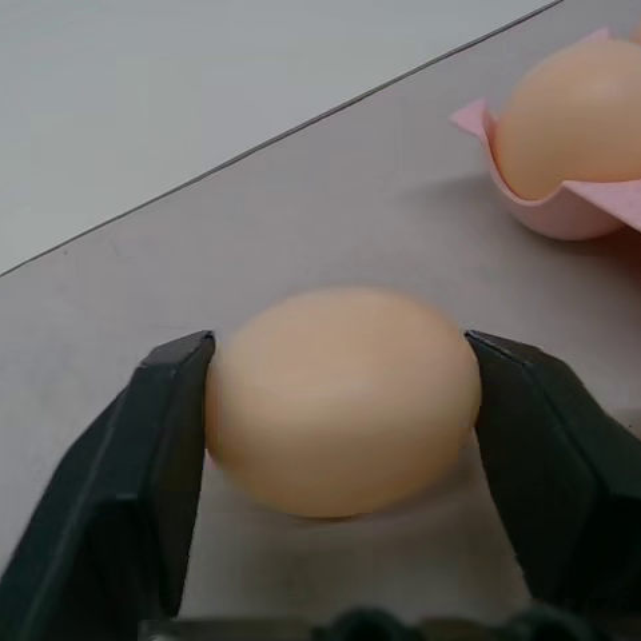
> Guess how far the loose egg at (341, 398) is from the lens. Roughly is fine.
8 centimeters
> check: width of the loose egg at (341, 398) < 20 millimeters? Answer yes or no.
no
